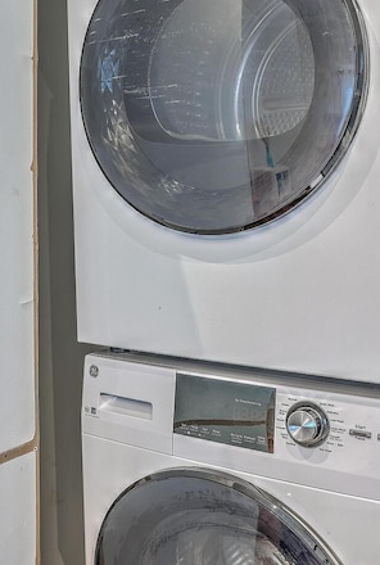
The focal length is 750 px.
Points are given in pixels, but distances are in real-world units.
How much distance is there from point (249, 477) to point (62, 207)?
83cm

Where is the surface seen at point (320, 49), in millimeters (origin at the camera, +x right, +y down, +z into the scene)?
(206, -368, 1152)

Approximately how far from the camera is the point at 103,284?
145 cm

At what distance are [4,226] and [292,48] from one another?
596 millimetres

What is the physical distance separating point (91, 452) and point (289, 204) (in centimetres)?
62

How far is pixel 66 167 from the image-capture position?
5.91ft

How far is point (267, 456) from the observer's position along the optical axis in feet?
4.12

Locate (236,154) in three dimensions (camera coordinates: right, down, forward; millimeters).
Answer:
(79, -217, 1258)

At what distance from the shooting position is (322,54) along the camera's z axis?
1.15 m

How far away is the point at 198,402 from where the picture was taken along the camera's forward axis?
4.38ft

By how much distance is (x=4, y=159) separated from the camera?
134 cm

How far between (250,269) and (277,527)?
1.35 feet

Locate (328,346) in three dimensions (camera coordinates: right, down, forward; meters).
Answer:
(0.22, 0.10, 1.22)

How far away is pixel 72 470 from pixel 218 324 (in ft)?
2.52

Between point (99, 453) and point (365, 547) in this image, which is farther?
point (99, 453)

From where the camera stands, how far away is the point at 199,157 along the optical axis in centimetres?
129

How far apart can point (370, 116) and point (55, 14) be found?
94 centimetres

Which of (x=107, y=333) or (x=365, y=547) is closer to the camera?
(x=365, y=547)

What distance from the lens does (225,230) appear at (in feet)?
4.18

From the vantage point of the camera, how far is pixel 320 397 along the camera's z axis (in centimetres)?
122
